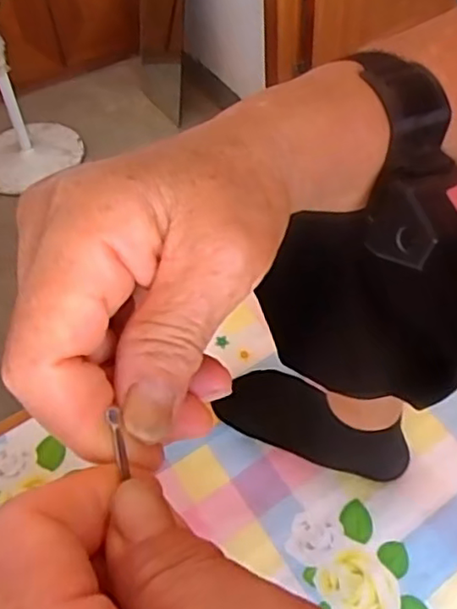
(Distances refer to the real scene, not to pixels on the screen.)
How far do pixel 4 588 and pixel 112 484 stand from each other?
3.6 centimetres

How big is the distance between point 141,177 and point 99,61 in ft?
8.201

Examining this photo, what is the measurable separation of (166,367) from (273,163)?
0.074m

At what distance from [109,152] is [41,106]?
0.278 m

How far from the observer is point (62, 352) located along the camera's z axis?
147mm

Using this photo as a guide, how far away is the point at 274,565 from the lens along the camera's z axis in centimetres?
63.7

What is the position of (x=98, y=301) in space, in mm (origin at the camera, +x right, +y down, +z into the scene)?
(-32, -2, 153)

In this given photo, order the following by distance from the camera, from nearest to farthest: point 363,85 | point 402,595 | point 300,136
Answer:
point 300,136
point 363,85
point 402,595

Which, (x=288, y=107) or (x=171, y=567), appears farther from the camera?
(x=288, y=107)

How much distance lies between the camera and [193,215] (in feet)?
0.527

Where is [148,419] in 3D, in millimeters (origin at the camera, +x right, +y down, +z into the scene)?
(-20, 28, 160)

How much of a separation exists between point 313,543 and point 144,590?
550mm

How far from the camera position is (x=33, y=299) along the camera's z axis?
149 millimetres

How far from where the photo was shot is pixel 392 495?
0.667 metres

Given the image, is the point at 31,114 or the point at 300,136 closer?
the point at 300,136

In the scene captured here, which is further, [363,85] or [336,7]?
[336,7]

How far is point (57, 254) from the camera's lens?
15.0 cm

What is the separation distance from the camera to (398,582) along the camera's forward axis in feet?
2.027

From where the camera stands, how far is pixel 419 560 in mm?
632

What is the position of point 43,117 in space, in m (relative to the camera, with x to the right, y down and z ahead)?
(-0.637, -0.650, 2.004)

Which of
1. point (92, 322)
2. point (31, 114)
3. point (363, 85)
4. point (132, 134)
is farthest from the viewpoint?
point (132, 134)

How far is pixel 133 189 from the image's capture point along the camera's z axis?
0.512ft
